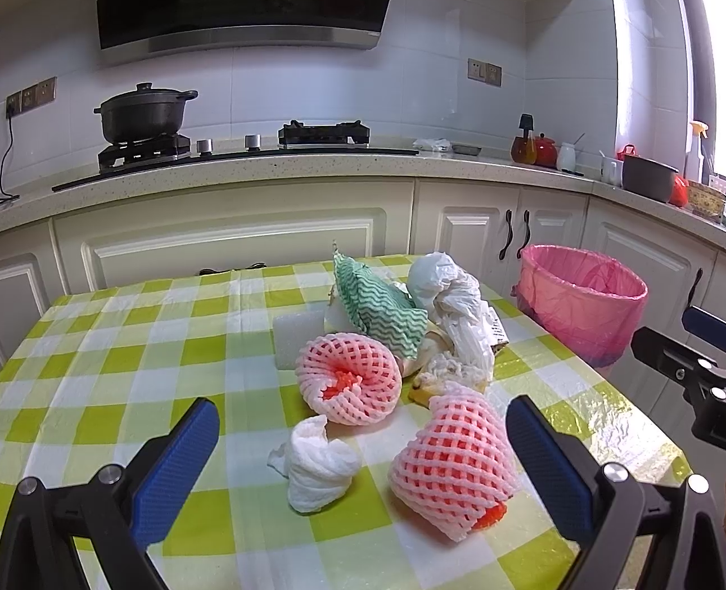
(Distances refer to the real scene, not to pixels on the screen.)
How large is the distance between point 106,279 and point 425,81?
4.016 feet

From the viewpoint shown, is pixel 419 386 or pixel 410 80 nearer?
pixel 419 386

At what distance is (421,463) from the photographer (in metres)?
0.195

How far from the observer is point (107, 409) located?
0.277 m

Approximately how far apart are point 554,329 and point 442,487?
14.54 inches

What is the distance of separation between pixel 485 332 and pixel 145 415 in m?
0.374

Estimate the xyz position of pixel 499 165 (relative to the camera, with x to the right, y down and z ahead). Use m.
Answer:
(0.302, -0.288, 0.691)

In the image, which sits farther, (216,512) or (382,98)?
(382,98)

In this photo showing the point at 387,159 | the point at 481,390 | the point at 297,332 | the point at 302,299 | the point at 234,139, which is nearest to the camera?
the point at 481,390

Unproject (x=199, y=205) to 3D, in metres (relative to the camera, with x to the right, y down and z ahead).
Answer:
(-0.293, -0.162, 0.559)

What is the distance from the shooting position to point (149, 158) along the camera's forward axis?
2.182 ft

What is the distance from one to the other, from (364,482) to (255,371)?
17.8cm

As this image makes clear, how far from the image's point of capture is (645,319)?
71.3cm

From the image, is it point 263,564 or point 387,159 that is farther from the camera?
point 387,159

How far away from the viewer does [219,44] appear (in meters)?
0.806

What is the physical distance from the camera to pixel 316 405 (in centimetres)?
26.0

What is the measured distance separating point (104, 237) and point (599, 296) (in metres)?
0.831

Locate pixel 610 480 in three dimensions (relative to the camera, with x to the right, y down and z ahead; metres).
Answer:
(0.061, 0.045, 0.060)

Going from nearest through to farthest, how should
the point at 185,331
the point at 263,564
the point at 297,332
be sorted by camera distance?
the point at 263,564 → the point at 297,332 → the point at 185,331

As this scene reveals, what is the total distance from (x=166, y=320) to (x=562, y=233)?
1.002 metres

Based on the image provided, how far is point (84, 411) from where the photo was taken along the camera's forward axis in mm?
267

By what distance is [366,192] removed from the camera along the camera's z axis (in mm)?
655

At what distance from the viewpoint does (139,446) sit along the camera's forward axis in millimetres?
246
